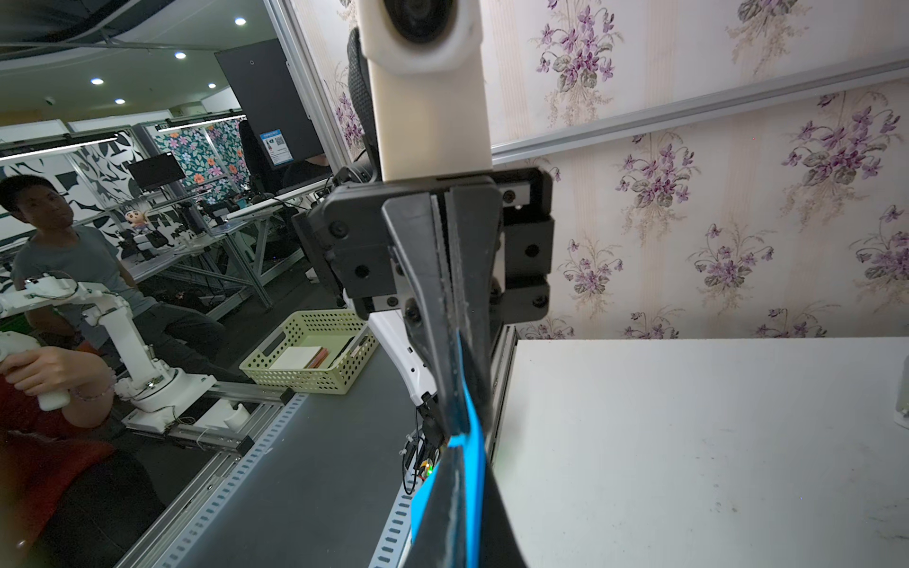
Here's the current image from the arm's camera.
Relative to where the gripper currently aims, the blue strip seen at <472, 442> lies 0.3 centimeters to the right and 2.4 centimeters up.
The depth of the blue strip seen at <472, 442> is 7.4 centimeters.
